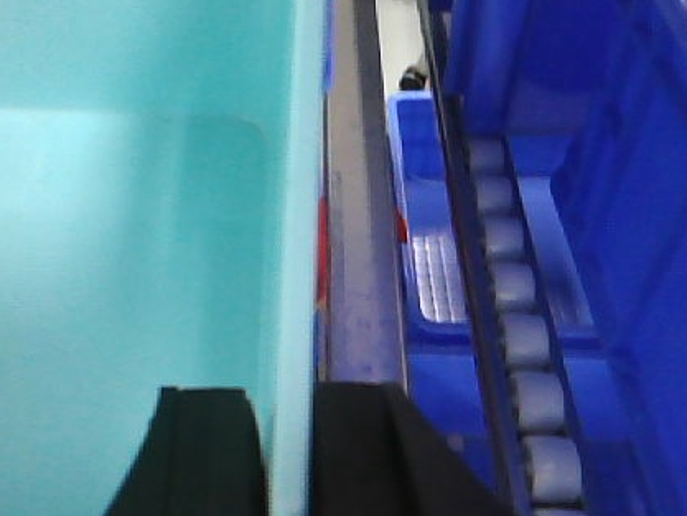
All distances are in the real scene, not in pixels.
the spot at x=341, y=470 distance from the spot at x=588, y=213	380 millimeters
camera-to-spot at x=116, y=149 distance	217 millimeters
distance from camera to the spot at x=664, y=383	374 millimeters
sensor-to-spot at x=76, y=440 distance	209 millimeters
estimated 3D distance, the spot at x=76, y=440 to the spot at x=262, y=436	121 millimeters
